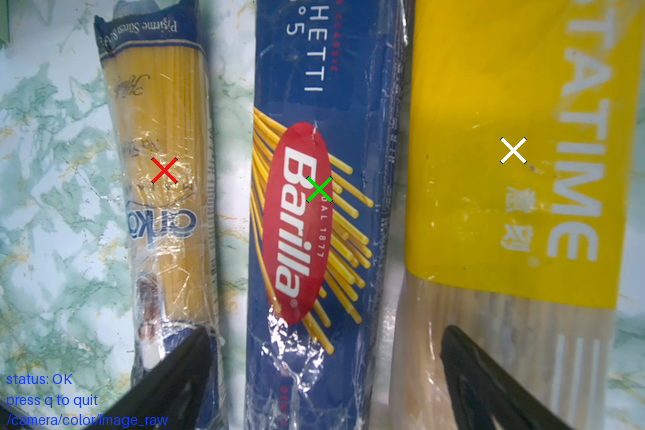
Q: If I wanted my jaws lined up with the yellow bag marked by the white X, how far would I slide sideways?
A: 7.1 cm to the right, roughly.
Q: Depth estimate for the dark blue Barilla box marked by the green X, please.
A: Roughly 11.2 cm.
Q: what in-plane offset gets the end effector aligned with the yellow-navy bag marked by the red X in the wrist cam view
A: Correction is 9.7 cm to the left and 2.9 cm up.
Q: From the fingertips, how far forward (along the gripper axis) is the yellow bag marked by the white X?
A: Around 3.0 cm to go.
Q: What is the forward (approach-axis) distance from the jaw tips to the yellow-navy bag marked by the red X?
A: Estimated 8.5 cm.
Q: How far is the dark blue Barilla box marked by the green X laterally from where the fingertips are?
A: Close to 0.1 cm to the left.
